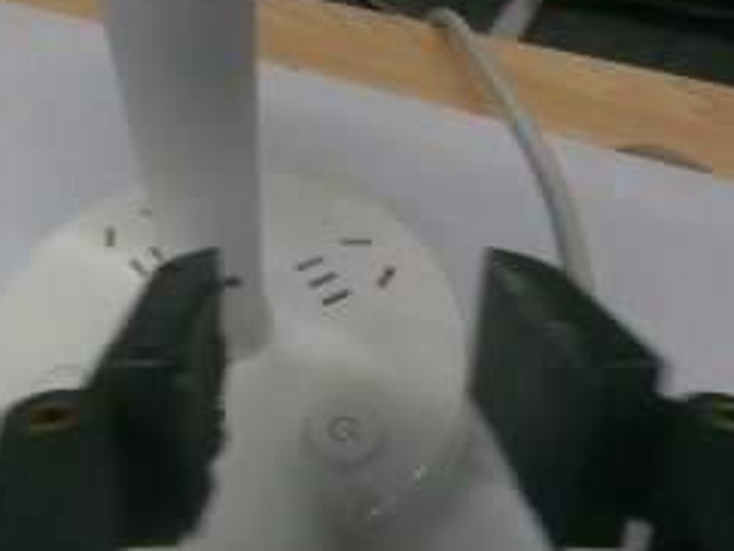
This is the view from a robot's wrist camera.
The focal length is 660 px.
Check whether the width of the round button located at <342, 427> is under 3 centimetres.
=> Yes.
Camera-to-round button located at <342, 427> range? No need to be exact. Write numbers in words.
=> Fourteen centimetres.
